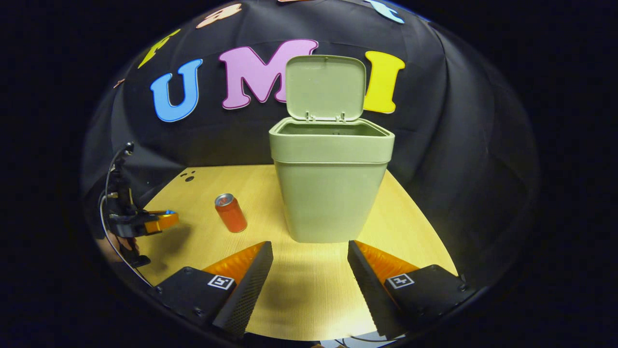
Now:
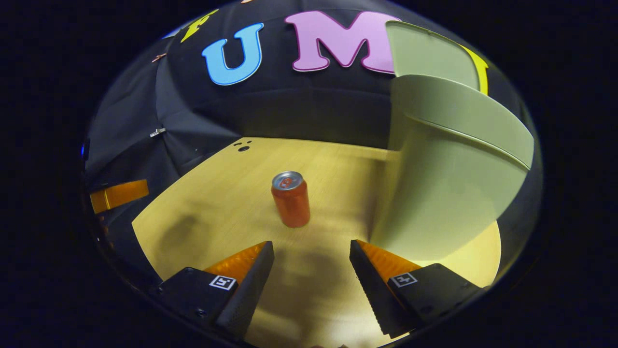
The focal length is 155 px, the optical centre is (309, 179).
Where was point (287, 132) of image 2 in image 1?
[223, 160]
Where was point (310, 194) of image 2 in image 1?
[245, 208]
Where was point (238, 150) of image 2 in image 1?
[185, 180]
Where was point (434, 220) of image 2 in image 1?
[316, 209]
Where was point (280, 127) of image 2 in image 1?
[217, 156]
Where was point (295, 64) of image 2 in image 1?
[224, 102]
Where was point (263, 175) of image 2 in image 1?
[209, 199]
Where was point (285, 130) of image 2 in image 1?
[221, 159]
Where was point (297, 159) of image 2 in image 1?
[234, 183]
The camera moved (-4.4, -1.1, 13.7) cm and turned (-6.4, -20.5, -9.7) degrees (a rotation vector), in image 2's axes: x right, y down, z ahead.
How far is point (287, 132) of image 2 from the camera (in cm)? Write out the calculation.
Match in image 1: (223, 160)
Lens distortion: too large to triangulate
Depth by eye ≈ 64.0 cm
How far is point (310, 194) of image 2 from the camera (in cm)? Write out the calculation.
Match in image 1: (245, 208)
Lens distortion: too large to triangulate
Depth by eye ≈ 38.3 cm
